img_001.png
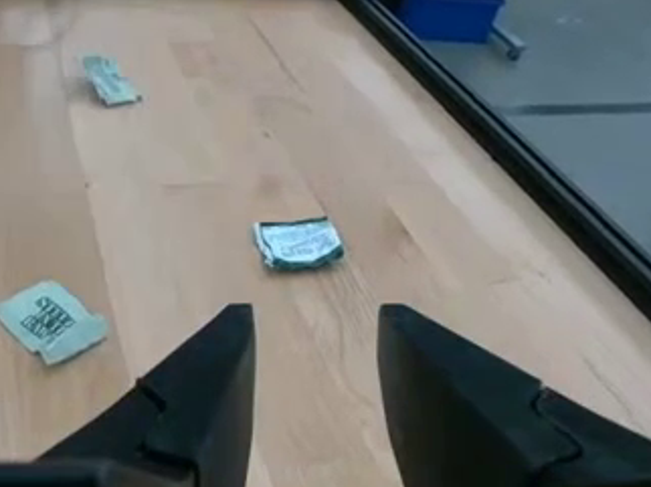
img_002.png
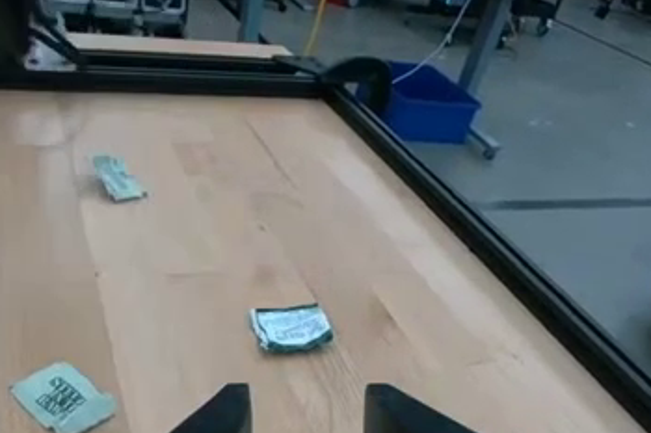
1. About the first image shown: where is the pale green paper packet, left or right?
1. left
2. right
1
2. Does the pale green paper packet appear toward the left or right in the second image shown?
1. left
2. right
1
